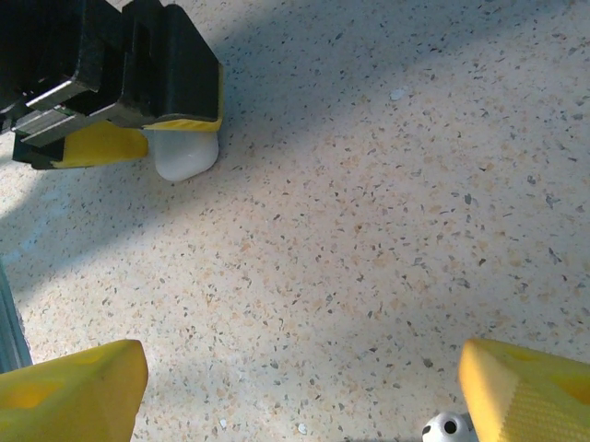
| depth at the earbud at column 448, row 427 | 0.126 meters |
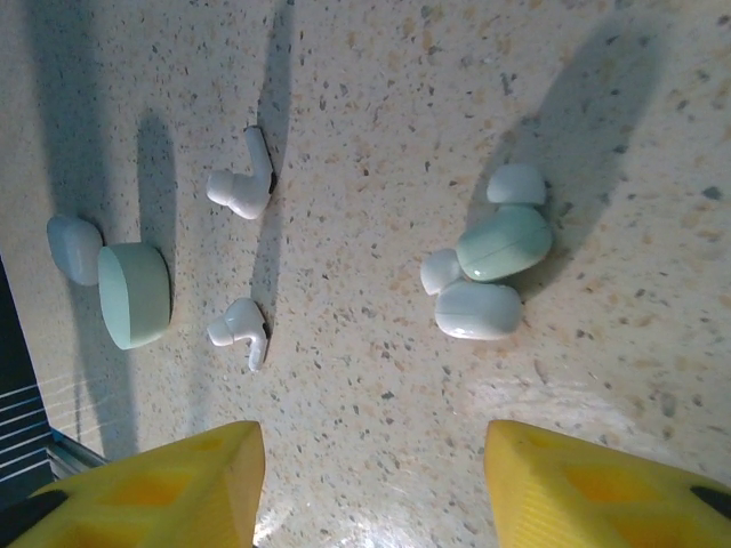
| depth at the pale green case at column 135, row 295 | 0.225 meters |
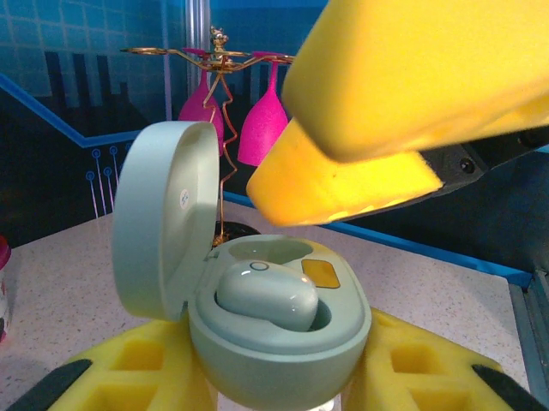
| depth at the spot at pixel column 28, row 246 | 0.536 meters |
